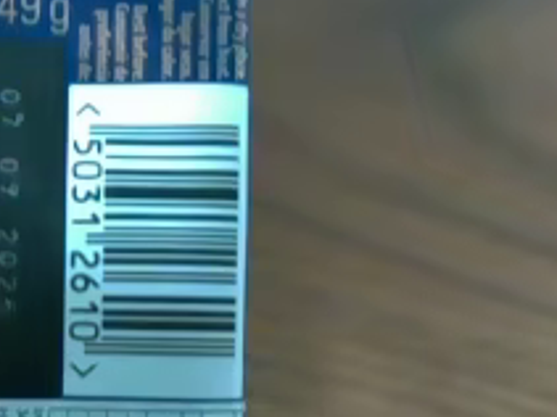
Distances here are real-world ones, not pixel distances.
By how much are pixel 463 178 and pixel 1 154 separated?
159mm

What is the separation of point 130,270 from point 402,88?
152 millimetres

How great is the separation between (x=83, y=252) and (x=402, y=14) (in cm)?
16.0

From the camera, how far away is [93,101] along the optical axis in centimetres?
8.1

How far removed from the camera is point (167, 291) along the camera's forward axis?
0.080 meters

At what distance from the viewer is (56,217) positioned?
79mm

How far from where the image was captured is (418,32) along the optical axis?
0.224 metres

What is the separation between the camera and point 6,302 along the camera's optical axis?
77 millimetres

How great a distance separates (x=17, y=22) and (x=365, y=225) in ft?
0.473

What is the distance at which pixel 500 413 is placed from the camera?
0.218 metres

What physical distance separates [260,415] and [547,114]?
0.327ft

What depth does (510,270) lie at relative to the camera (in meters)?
0.222

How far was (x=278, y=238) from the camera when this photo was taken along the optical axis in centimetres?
21.1

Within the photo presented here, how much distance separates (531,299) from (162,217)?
0.159 m

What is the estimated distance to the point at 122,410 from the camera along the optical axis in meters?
0.078

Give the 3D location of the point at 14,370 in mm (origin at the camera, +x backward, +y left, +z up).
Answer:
(-77, 25, -15)

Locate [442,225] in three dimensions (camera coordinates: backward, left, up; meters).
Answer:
(-0.220, -0.037, -0.005)

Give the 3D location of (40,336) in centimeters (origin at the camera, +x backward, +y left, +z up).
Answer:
(-7.7, 2.2, -1.2)
